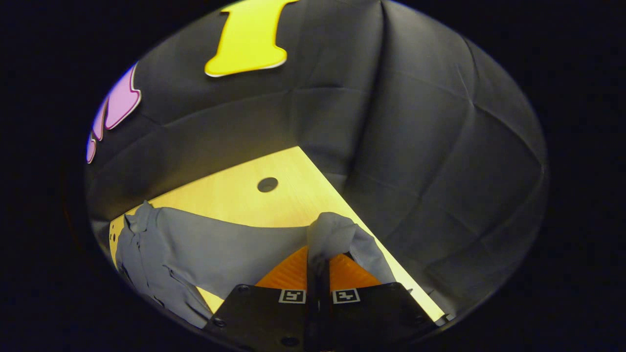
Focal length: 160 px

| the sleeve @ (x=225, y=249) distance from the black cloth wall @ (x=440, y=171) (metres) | 0.619 |
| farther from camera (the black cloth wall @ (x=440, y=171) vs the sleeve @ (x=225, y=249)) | black cloth wall |
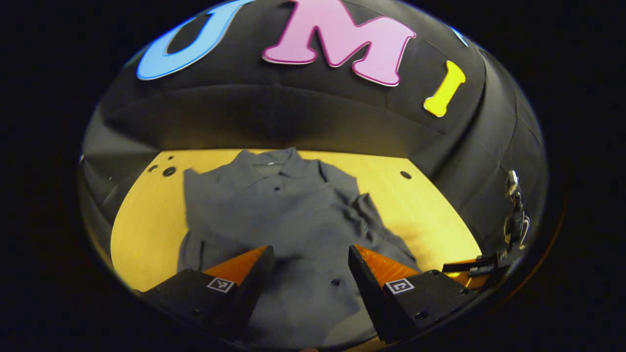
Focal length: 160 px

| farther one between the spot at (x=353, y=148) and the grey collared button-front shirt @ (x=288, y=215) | spot at (x=353, y=148) |
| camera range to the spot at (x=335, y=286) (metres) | 0.188 |
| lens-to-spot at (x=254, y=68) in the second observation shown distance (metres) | 0.254 |
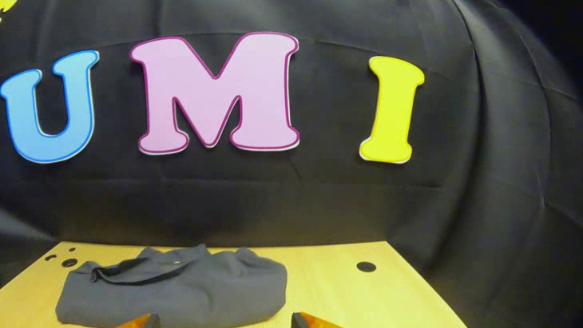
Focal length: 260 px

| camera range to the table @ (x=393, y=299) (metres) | 0.498 |
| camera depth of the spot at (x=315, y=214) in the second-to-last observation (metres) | 0.320 |
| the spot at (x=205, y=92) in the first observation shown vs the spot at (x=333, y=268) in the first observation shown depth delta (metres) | 0.140 |
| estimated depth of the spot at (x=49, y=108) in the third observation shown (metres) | 0.452 |
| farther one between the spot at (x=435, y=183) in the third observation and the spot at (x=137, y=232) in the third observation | spot at (x=435, y=183) in the third observation |
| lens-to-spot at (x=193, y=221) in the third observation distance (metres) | 0.655 |
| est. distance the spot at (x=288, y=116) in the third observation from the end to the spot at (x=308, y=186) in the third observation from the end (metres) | 0.245 |
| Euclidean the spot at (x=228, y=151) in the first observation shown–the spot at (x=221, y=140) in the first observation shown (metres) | 0.049 |
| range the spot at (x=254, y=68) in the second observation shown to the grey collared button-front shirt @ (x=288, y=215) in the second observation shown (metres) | 0.387 |
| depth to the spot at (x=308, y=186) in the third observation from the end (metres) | 0.356 |
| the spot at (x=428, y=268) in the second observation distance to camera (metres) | 0.235 |
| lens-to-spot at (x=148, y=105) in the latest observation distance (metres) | 0.532 |
